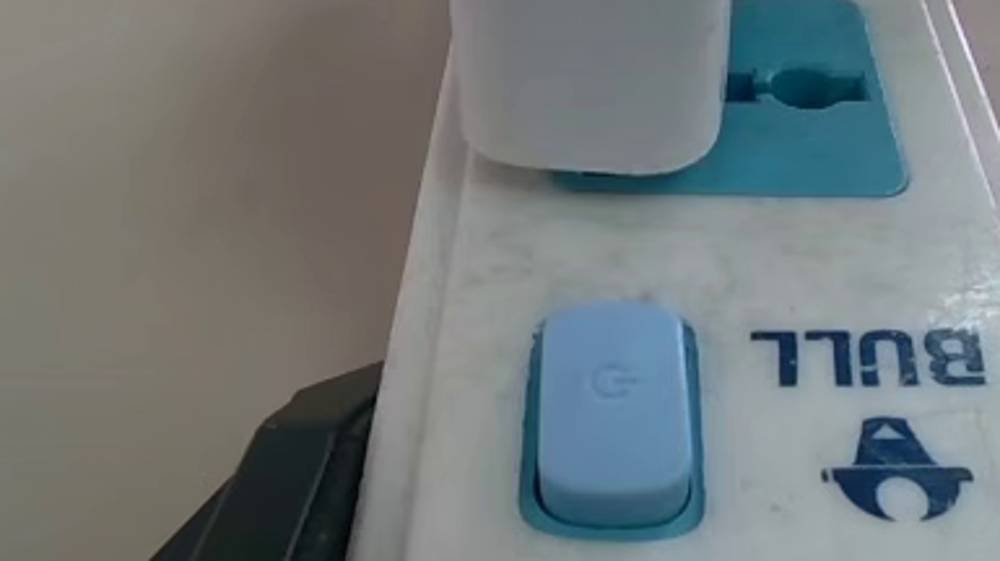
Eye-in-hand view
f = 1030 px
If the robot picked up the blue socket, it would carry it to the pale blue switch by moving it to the left in the frame.
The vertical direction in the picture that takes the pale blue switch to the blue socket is up.
